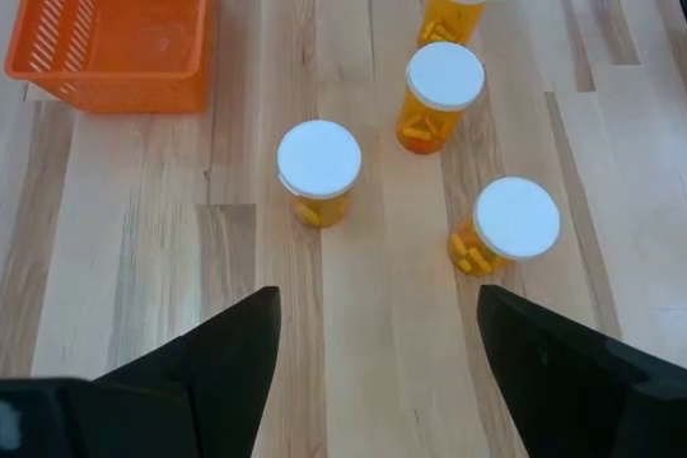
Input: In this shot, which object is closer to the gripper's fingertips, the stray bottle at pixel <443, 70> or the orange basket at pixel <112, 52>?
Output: The stray bottle
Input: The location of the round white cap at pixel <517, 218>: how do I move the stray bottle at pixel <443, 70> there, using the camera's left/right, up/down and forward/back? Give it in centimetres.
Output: 3.2 centimeters to the right; 8.8 centimeters down; 2.7 centimeters back
